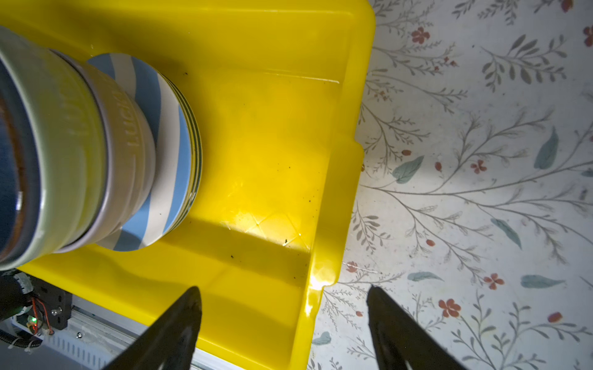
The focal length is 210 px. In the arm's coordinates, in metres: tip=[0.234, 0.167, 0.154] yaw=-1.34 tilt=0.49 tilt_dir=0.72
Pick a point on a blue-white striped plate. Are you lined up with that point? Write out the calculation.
Blue-white striped plate: pixel (161, 213)
Where the gripper would land: (314, 224)
Offset right in the picture ~ -0.157 m
Offset up in the picture ~ 0.013 m
Picture right, in the arm's axes = (cos(yaw), sin(yaw)) = (cos(-1.34), sin(-1.34)) = (0.229, -0.973)
Picture up, in the arm's axes = (-sin(yaw), cos(yaw)) = (0.973, 0.229)
Move = offset right * picture right + offset up * picture up = -0.157 * (0.229, -0.973) + 0.013 * (0.973, 0.229) = (-0.023, 0.156) m
New position = tip + move = (0.234, 0.167) + (-0.023, 0.156) = (0.211, 0.323) m
Length of the move = sqrt((-0.023)**2 + 0.156**2) = 0.158 m
Lined up (within 0.02 m)? 0.158 >= 0.02, so no
